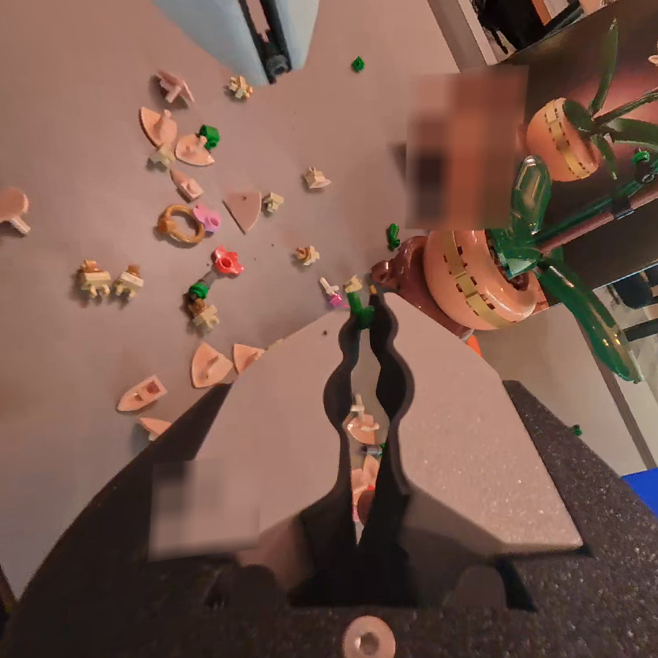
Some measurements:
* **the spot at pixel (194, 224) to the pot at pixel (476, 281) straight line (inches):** 5.7
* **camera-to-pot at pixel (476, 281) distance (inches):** 9.1
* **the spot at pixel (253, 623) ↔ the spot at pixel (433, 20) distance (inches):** 25.9
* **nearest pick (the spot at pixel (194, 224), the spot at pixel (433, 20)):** spot at pixel (194, 224)
